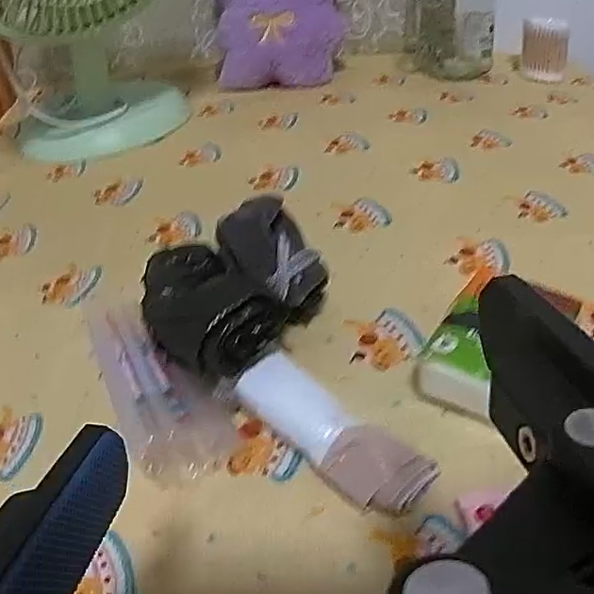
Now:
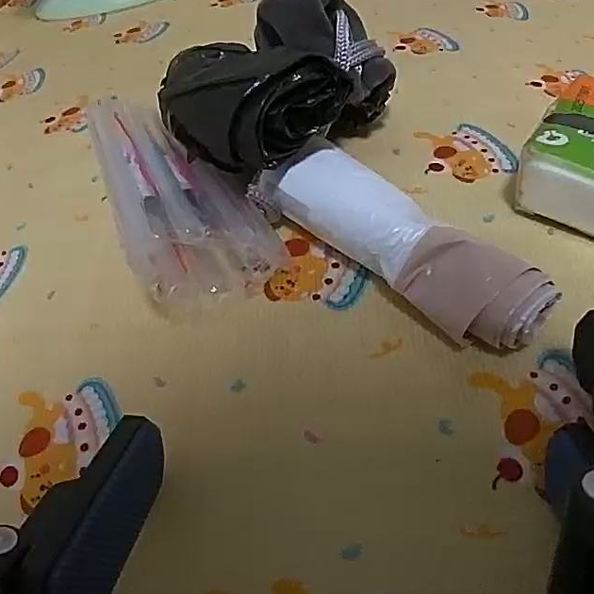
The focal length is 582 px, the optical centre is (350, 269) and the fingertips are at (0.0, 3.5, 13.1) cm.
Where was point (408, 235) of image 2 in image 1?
[328, 434]
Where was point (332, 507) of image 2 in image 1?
out of view
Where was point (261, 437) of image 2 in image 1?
[227, 574]
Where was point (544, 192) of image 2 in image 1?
[437, 387]
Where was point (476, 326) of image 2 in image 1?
[375, 499]
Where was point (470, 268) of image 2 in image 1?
[370, 459]
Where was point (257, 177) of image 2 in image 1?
[219, 383]
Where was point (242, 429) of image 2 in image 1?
[214, 568]
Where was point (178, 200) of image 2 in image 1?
[161, 400]
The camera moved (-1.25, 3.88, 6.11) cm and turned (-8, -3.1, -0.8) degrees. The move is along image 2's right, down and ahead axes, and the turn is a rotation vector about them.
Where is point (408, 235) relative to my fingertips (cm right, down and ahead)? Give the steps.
Match in image 1: (328, 434)
Lens distortion: small
With the camera's turn undone = (328, 434) rotated by (8, 3.1, 0.8) degrees = (358, 349)
Disparity in y = 349 - 235 = 114 px
Pixels from centre = 349 - 269 = 80 px
Depth = (focal length * move down - pixels from centre * move ahead) / disparity = (582 * 3.88 - 80 * 6.11) / 114 = (2258.16 - 488.8) / 114 = 1769.36 / 114 = 15.5 cm
Right of the camera = (x - centre x) * depth / focal length = (408 - 350) * 15.5 / 582 = 1.5 cm
Down from the camera = (y - centre y) * depth / focal length = (235 - 269) * 15.5 / 582 = -0.9 cm
From the fingertips = (right, down, depth) - fingertips = (1.5, -0.9, 15.5) - (0.0, 3.5, 13.1) = (1.5, -4.4, 2.4) cm
Between the fingers? no
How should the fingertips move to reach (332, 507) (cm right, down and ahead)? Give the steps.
Match in image 1: out of view, so can't triangulate
Depth ~ 11.5 cm
Right of the camera ~ -0.4 cm
Down from the camera ~ 5.0 cm
From the fingertips = (right, down, depth) - fingertips = (-0.4, 5.0, 11.5) - (0.0, 3.5, 13.1) = (-0.4, 1.5, -1.6) cm
Between the fingers? maybe
